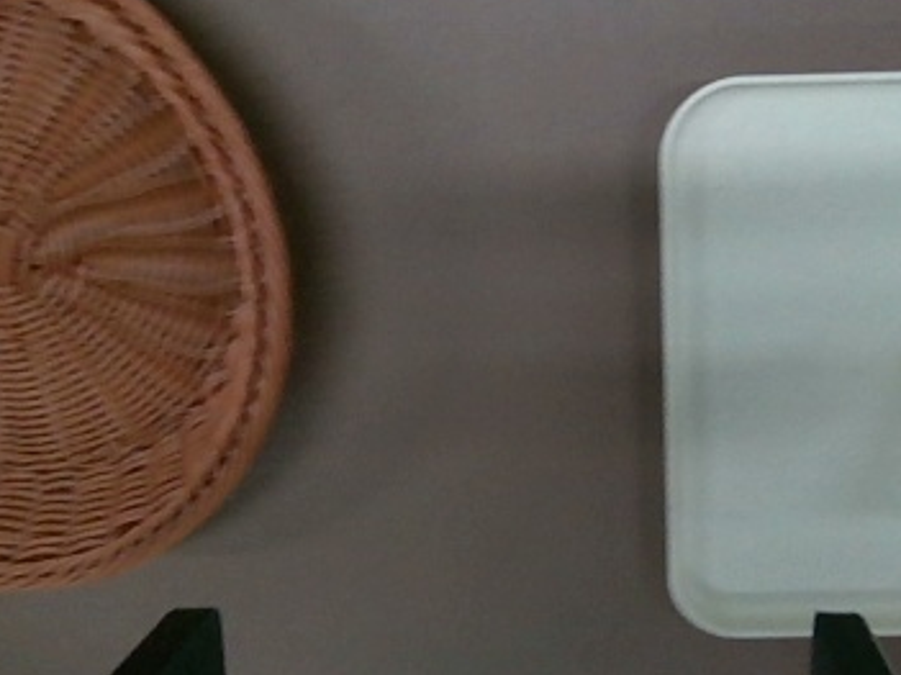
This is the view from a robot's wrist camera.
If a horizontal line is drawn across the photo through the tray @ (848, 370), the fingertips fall below it.
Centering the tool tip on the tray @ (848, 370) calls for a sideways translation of 13 cm right.
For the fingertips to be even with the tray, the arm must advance 29 cm.
